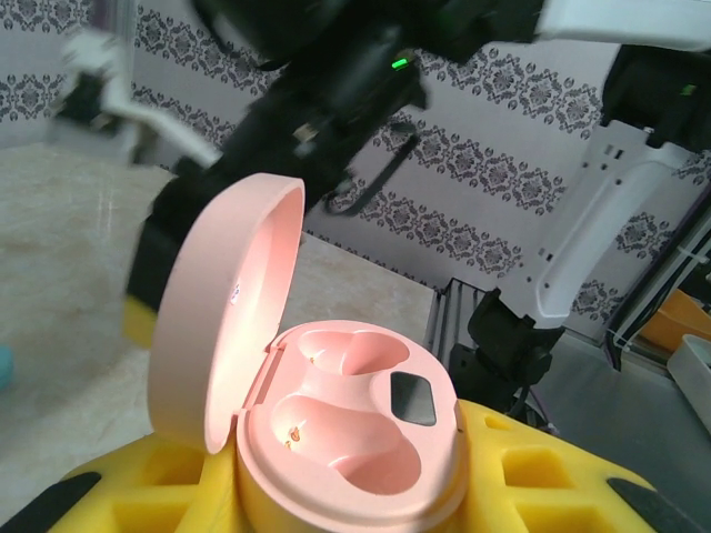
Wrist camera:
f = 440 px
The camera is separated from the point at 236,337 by 8.2 centimetres.
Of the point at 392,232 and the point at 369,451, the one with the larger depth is the point at 392,232.
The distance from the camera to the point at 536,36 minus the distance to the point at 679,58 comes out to -10.5 centimetres.
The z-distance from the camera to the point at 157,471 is 6.6 centimetres.
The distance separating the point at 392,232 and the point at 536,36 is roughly 59.1 centimetres.
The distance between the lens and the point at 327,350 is 10.1 centimetres.
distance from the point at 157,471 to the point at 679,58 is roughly 42.6 centimetres
